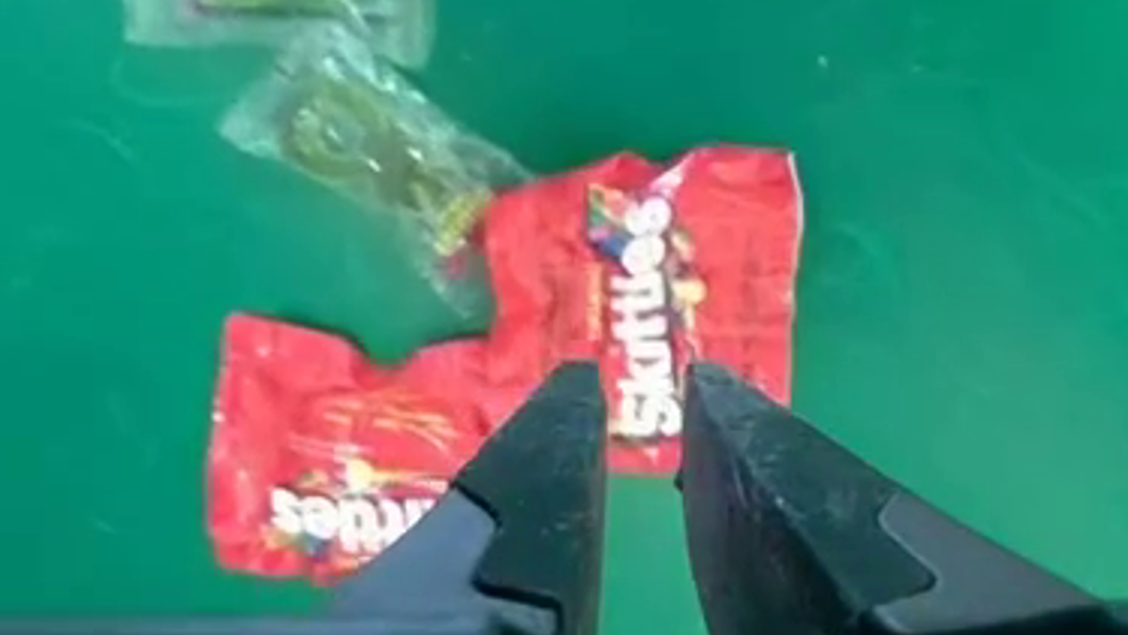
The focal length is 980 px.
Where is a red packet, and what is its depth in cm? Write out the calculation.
Position in the image: (645, 254)
Opposite edges: (642, 162), (649, 472)
Apparent size = √((649 - 642)² + (472 - 162)²) = 310 px
Real size ≈ 7.6 cm
Distance = focal length · real size / apparent size = 980 · 7.6 / 310 = 24.0 cm
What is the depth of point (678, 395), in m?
0.236
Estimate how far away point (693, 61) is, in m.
0.234
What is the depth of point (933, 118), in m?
0.231
